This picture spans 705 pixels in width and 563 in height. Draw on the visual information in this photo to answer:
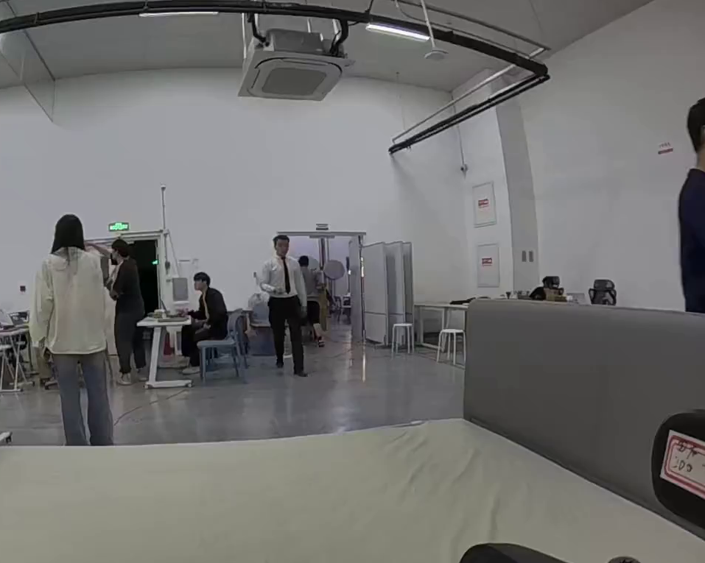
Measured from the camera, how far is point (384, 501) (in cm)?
103.8

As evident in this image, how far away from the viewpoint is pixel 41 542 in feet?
2.075

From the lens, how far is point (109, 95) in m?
6.292

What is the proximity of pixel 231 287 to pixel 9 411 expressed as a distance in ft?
14.704

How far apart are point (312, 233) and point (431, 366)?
3331 mm

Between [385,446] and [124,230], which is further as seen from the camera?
[124,230]

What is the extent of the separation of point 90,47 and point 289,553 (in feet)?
24.755

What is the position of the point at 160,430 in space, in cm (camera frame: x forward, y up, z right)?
(281.3, -114.5, -142.7)

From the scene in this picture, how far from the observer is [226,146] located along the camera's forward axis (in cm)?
712.4

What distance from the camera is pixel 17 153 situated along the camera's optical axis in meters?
5.578

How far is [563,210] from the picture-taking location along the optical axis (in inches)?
298.02

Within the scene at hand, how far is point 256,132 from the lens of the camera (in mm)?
7357

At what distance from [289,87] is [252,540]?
4.552 metres

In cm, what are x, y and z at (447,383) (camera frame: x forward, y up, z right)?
(472.5, -110.9, 112.3)

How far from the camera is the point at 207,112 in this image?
7005mm

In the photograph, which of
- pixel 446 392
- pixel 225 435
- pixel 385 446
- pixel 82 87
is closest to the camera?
pixel 385 446

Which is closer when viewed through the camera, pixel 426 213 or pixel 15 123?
pixel 15 123

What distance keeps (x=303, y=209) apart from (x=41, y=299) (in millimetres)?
5908

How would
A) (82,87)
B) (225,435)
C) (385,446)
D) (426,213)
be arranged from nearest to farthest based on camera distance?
(385,446), (225,435), (82,87), (426,213)

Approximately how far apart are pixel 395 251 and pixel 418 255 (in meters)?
1.467

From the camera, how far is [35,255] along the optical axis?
5693 millimetres

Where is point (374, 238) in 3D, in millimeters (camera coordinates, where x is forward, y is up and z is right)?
(8173, 831, 441)

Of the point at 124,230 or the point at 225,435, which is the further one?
the point at 124,230
